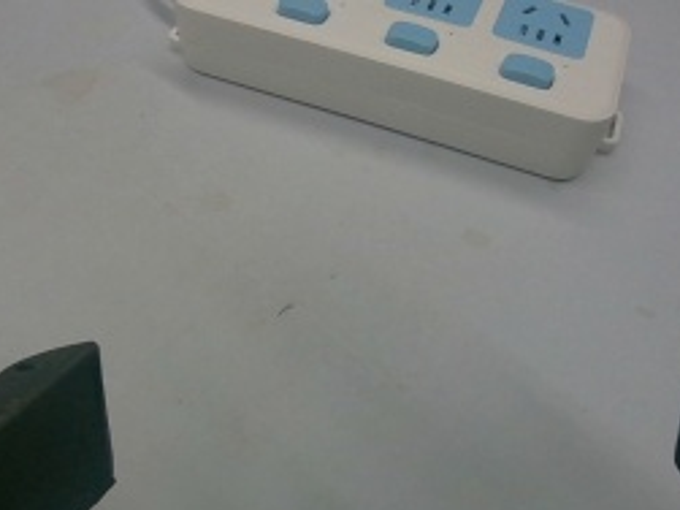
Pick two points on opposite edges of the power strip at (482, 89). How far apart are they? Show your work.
Real size ≈ 13.3 cm
Endpoints: (256, 89), (619, 89)
Size in pixels = 619 − 256 = 363 px
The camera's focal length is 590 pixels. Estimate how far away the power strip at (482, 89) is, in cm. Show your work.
Distance = focal length × real size ÷ size in pixels = 590 × 13.3 ÷ 363 = 21.6 cm
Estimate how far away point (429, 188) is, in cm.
21.1
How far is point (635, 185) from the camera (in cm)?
21.8
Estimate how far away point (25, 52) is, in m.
0.239
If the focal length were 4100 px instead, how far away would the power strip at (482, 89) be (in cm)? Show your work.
Distance = focal length × real size ÷ size in pixels = 4100 × 13.3 ÷ 363 = 150.2 cm
